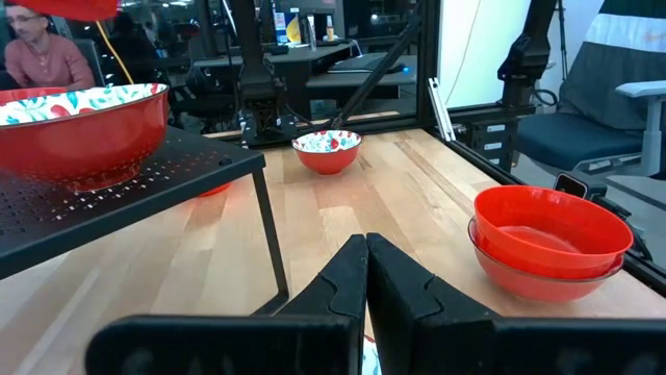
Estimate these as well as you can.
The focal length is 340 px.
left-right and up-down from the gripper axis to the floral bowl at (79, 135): left 16 centimetres and up 2 centimetres
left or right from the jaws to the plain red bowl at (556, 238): right
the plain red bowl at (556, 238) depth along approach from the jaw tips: 20 centimetres
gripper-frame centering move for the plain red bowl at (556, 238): right 21 centimetres and down 10 centimetres
